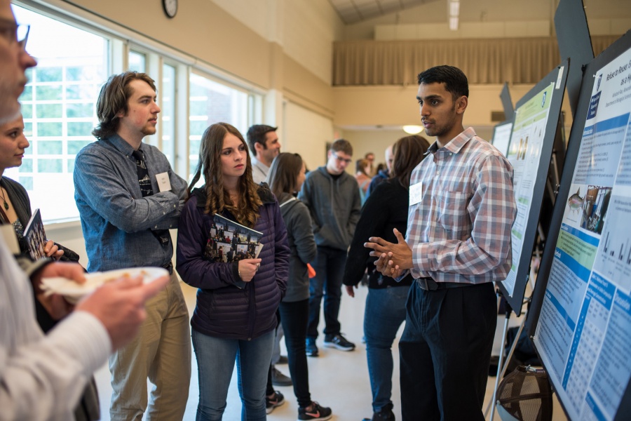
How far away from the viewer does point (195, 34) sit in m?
6.01

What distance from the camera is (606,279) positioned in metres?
1.16

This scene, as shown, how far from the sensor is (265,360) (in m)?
2.08

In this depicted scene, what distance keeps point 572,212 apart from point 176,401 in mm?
1654

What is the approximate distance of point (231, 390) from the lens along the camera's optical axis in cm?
326

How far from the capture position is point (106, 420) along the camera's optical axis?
2.70 meters

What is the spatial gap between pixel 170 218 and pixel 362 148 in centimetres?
1319

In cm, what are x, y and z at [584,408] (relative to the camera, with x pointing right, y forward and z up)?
(63, 116, -46)

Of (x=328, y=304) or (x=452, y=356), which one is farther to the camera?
(x=328, y=304)

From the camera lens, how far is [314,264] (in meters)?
4.09

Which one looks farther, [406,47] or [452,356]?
[406,47]

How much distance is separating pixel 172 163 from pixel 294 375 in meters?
3.91

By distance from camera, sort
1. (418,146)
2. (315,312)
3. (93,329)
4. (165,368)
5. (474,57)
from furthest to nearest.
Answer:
(474,57)
(315,312)
(418,146)
(165,368)
(93,329)

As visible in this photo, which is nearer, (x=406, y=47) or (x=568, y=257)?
(x=568, y=257)

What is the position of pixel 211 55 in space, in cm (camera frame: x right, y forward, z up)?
(-136, 645, 202)

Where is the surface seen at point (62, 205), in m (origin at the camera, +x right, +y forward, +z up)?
(-2.15, 4.20, 0.04)

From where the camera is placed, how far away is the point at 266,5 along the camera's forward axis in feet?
27.5

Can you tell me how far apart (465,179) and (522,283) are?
57 centimetres

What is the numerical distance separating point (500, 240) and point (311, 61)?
9.88m

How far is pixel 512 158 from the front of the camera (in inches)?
114

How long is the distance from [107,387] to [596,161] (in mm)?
3042

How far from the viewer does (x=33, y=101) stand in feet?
12.7

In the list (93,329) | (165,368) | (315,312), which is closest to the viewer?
(93,329)
